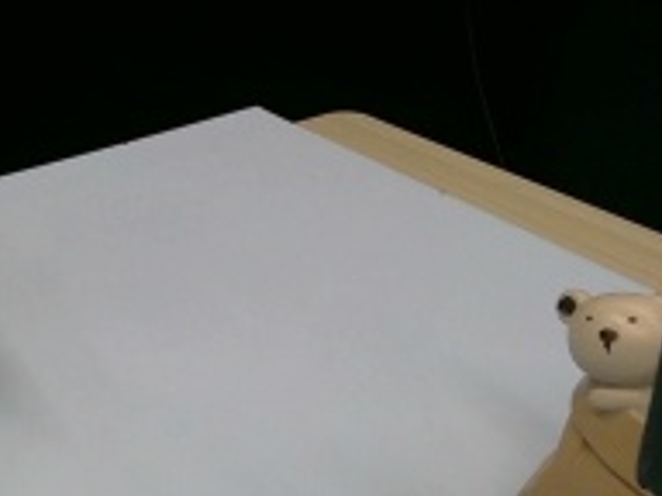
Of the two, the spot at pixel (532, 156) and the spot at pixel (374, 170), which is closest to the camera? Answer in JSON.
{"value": "spot at pixel (374, 170)"}

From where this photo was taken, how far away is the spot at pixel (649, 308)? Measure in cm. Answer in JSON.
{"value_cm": 20.9}

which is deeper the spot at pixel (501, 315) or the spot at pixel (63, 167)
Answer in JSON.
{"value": "spot at pixel (63, 167)"}

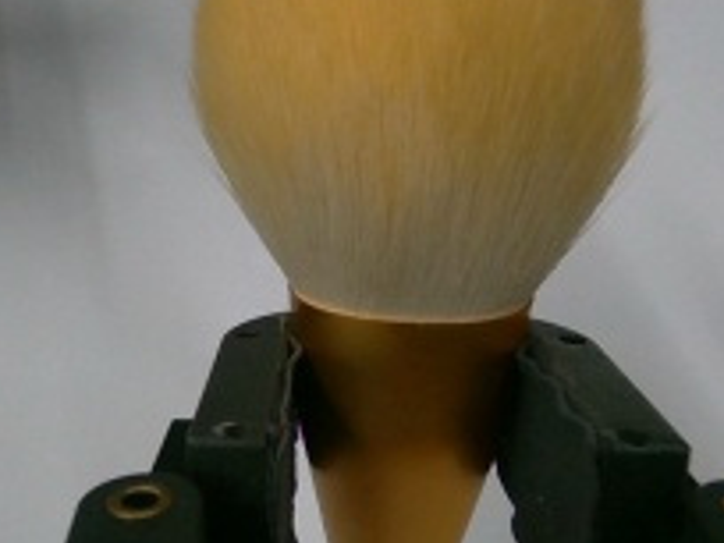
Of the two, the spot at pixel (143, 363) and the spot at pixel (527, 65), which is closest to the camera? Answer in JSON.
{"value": "spot at pixel (527, 65)"}

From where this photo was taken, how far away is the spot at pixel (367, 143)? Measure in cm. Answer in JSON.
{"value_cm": 6.8}

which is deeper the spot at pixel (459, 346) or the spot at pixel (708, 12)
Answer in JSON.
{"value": "spot at pixel (708, 12)"}

